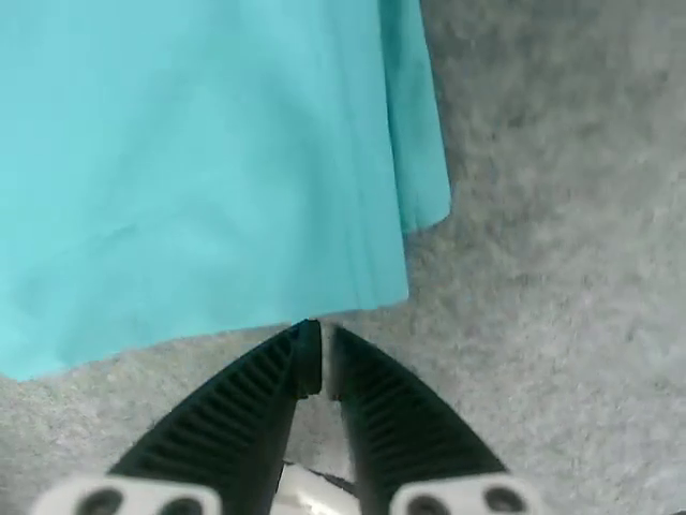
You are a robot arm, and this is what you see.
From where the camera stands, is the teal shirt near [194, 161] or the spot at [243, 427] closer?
the spot at [243, 427]
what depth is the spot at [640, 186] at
17.0 centimetres
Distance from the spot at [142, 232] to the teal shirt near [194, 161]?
3.8 centimetres
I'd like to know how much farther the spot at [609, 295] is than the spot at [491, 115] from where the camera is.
3.3 centimetres
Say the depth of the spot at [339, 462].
26.2 centimetres
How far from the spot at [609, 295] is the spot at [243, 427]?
16.0 centimetres
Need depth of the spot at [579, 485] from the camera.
25.1 centimetres
